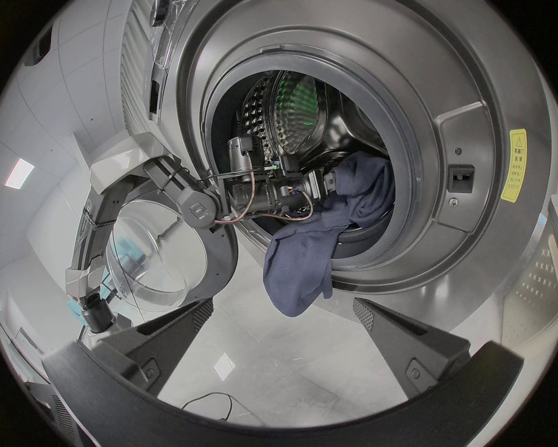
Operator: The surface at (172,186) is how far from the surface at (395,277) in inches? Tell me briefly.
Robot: Somewhere around 13.5 inches.
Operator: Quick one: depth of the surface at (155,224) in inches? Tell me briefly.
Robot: 11.8 inches.
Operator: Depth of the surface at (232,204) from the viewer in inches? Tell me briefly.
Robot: About 8.3 inches.
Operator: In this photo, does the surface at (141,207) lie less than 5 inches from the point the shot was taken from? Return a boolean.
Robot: false
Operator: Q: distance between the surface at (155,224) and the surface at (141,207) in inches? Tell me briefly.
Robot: I'd say 2.1 inches.
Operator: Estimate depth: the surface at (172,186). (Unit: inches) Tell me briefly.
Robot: Close to 7.3 inches.
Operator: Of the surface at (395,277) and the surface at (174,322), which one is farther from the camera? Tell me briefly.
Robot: The surface at (395,277), it's more distant.
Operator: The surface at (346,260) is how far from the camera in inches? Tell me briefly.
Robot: About 9.0 inches.
